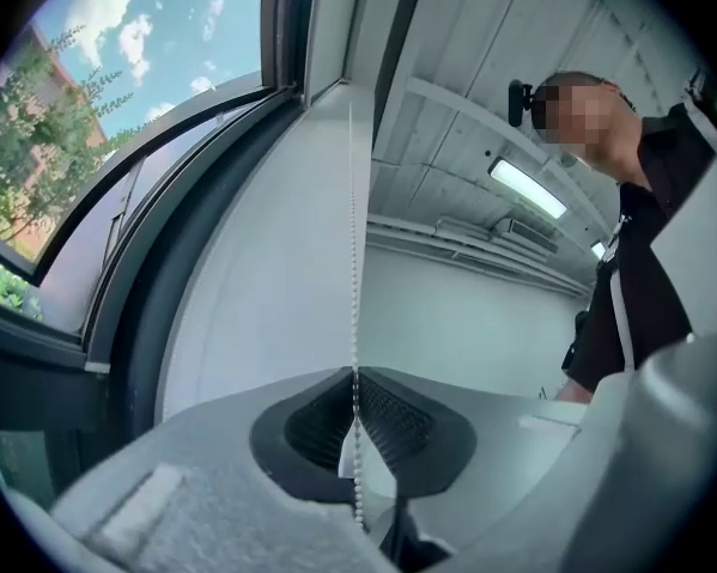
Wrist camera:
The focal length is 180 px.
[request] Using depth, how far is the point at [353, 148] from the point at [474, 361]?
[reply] 94.8 in or so.
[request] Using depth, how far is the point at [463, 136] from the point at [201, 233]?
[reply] 73.5 in or so.
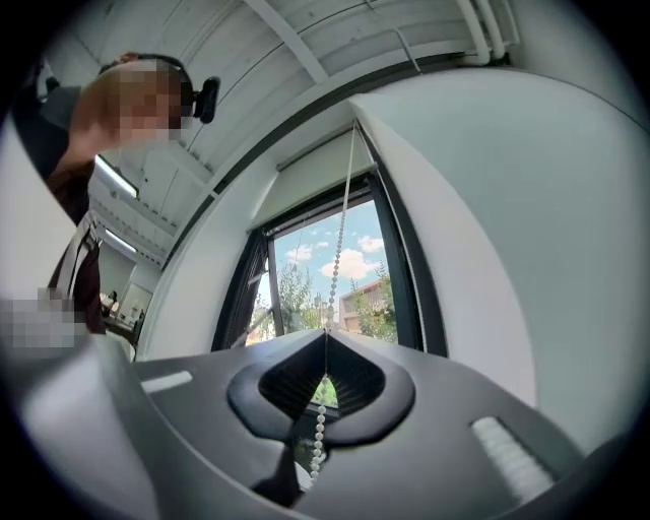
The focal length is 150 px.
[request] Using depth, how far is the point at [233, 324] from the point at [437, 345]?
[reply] 27.3 in or so.
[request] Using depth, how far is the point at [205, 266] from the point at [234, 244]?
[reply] 7.6 in or so.
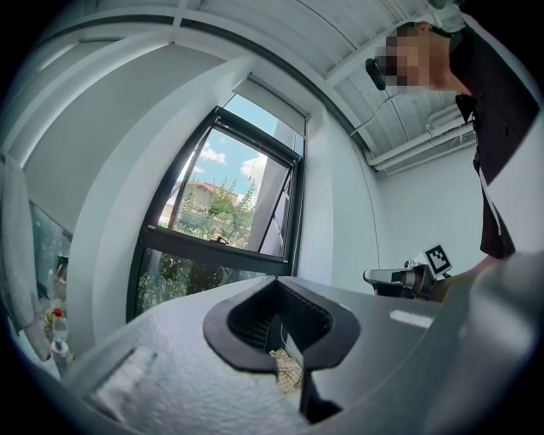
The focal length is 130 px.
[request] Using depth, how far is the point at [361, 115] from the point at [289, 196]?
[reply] 60.0 in or so.
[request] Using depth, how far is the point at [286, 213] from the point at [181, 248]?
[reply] 24.1 in or so.
